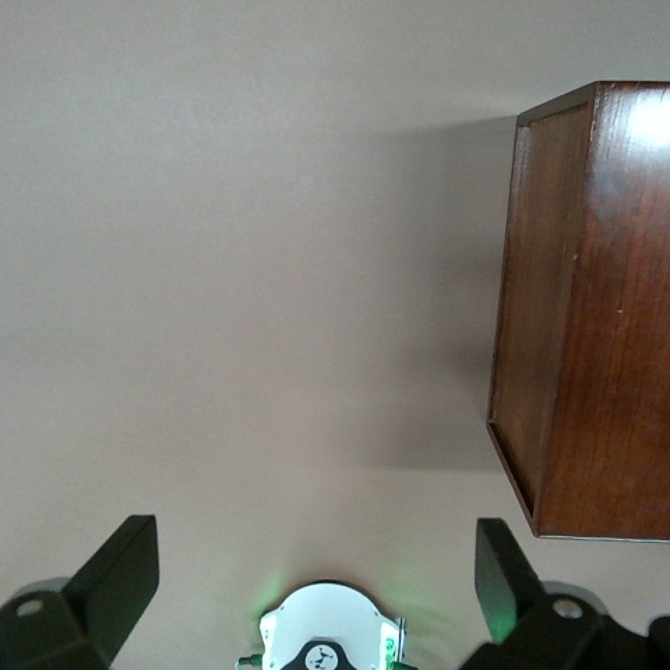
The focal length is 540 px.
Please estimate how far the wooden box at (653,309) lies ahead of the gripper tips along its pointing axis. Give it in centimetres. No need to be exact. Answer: 23
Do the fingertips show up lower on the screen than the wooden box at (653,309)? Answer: yes
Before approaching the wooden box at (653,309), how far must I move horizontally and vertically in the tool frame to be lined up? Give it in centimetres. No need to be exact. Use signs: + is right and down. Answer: (+23, -7)
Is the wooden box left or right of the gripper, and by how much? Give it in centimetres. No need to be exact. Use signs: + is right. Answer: +23
